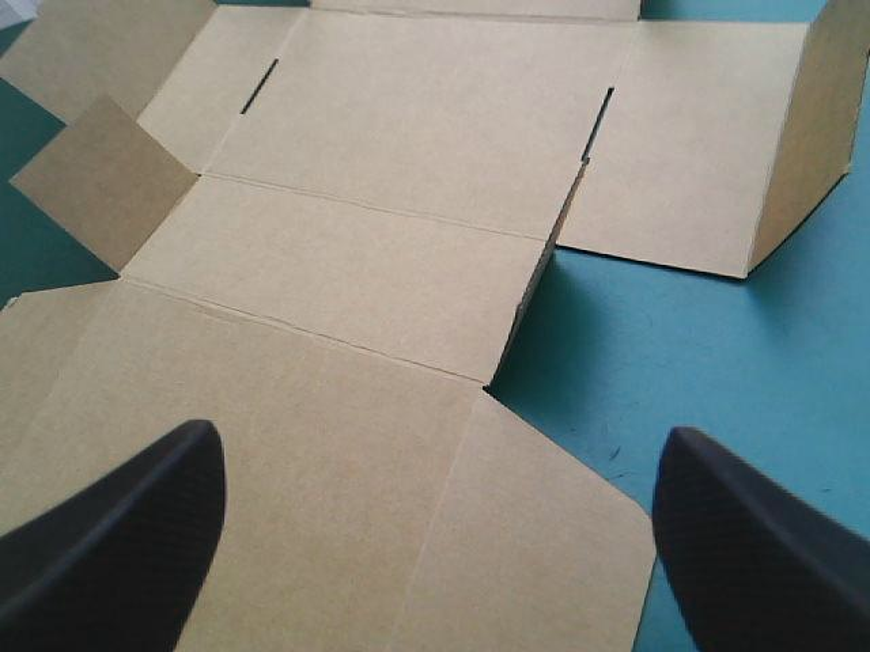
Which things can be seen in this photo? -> An unfolded piece of brown cardboard, a blue-green surface and two dark gripper fingers are in view.
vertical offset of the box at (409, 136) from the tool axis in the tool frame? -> up: 11 mm
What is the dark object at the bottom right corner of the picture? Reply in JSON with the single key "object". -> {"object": "gripper finger"}
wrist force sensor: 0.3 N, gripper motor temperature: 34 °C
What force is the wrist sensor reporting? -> The wrist sensor is reporting a force of 0.3 N.
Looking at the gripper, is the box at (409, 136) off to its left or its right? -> left
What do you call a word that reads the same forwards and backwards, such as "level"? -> A word that reads the same in both directions is called a palindrome.
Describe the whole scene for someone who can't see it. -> A flattened brown cardboard box with creases, slots and flaps lies open on a blue-green surface. Some of its flaps stick up at an angle. Two dark gripper fingers reach in from the lower left and lower right.
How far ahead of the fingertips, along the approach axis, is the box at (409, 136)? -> approx. 371 mm
